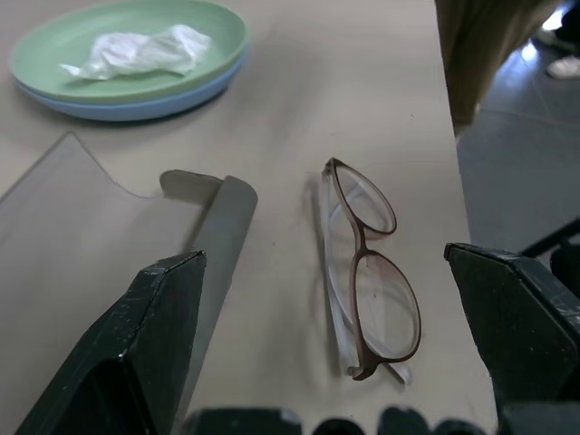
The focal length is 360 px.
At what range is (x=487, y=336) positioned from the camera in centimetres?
8.4

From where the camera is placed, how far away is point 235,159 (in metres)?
0.243

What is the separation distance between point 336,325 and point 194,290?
3.63 inches

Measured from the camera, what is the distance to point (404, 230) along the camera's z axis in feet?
0.664

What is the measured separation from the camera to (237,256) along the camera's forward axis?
6.96 inches

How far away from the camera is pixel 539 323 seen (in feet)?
0.215

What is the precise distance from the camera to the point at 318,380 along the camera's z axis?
15.4 centimetres

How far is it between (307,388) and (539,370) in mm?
104

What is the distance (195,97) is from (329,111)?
4.02 inches

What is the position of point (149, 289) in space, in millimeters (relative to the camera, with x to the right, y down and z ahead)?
(-28, 14, 72)

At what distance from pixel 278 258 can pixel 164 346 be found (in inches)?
4.85

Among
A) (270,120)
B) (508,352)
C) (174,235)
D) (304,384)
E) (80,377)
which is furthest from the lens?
(270,120)

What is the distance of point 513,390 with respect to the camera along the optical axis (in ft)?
0.241

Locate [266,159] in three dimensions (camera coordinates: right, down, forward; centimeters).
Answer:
(-1.6, -4.1, 24.4)

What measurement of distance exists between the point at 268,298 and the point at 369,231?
67 millimetres

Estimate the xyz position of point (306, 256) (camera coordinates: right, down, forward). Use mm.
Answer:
(9, 20, 195)

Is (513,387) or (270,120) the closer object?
(513,387)

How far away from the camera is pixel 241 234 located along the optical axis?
180 millimetres

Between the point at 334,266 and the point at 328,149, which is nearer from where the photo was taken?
the point at 334,266

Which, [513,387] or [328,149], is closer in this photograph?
[513,387]

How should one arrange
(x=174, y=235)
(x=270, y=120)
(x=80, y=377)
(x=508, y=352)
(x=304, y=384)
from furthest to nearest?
1. (x=270, y=120)
2. (x=174, y=235)
3. (x=304, y=384)
4. (x=508, y=352)
5. (x=80, y=377)

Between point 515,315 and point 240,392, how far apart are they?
115mm

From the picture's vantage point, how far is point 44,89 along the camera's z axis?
23.1 centimetres
